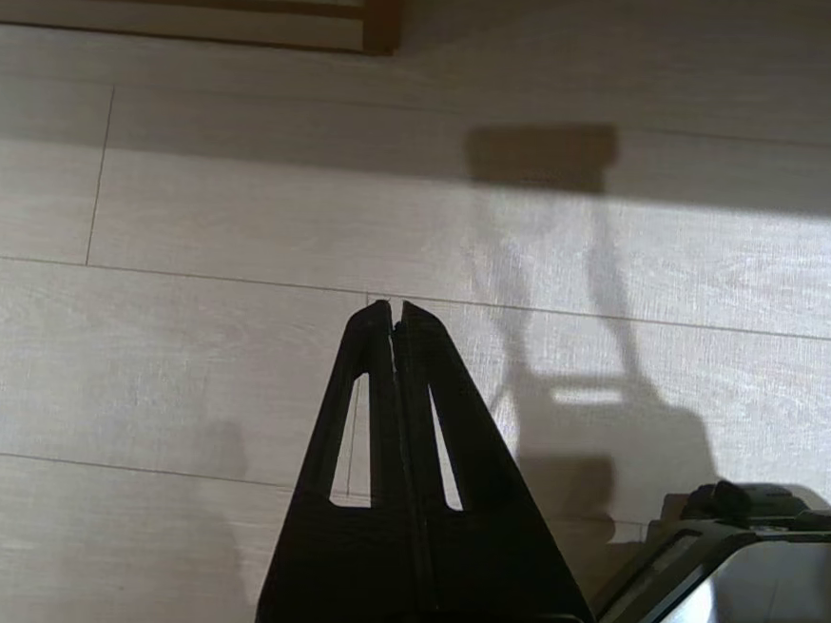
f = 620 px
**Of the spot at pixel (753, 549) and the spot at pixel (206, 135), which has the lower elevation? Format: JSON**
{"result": "spot at pixel (206, 135)"}

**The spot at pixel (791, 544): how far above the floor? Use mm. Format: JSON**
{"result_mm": 245}

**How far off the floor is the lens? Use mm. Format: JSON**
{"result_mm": 608}

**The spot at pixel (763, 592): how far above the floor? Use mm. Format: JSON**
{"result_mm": 244}

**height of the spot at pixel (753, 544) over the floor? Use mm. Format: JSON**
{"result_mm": 244}

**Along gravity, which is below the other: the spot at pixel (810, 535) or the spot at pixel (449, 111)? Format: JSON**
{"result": "spot at pixel (449, 111)"}

